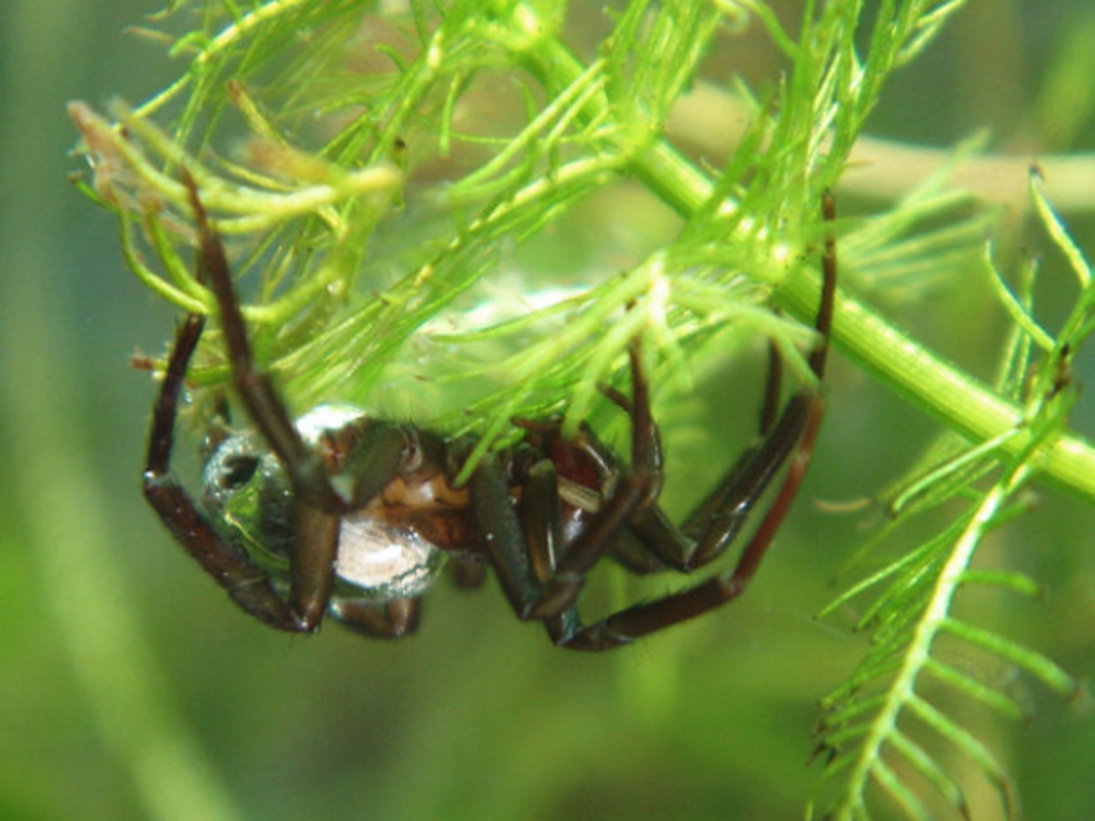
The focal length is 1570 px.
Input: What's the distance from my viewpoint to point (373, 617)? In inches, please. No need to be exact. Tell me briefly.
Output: 2 inches or so.
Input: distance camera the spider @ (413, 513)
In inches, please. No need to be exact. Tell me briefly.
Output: Around 2 inches.
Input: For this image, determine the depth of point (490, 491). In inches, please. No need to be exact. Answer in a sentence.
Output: That's 2 inches.
